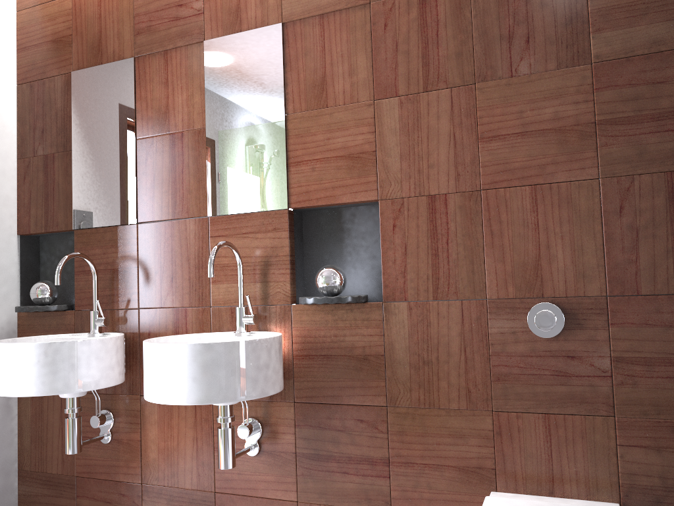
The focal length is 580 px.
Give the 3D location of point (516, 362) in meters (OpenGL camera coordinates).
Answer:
(0.51, -0.31, -1.64)

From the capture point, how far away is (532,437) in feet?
5.31

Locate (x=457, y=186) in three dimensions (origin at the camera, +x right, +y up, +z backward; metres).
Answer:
(0.36, 0.20, -1.73)

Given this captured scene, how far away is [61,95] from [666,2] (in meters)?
2.15

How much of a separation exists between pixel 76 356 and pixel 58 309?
496 millimetres

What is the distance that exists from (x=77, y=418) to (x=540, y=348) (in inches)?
61.5

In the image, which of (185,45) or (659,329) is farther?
(185,45)

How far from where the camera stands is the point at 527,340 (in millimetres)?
1635

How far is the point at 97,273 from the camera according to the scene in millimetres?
2247

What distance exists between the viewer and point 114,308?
2207mm

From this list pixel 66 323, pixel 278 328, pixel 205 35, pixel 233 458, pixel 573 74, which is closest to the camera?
pixel 573 74

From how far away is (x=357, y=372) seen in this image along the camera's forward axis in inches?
71.9

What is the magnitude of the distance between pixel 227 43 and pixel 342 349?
3.74ft

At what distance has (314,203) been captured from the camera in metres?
1.91

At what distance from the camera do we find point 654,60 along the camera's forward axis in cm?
154

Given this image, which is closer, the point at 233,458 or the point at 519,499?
the point at 519,499

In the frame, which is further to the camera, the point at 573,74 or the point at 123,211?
the point at 123,211

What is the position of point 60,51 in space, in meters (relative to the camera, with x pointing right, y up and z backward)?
(-1.12, 0.82, -2.37)

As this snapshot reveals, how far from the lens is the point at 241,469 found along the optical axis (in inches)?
77.6

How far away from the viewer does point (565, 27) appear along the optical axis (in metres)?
1.63

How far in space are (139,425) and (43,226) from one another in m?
0.90

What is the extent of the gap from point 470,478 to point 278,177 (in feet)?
3.63

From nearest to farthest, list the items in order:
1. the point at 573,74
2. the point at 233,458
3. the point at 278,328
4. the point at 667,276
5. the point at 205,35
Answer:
the point at 667,276 < the point at 573,74 < the point at 233,458 < the point at 278,328 < the point at 205,35
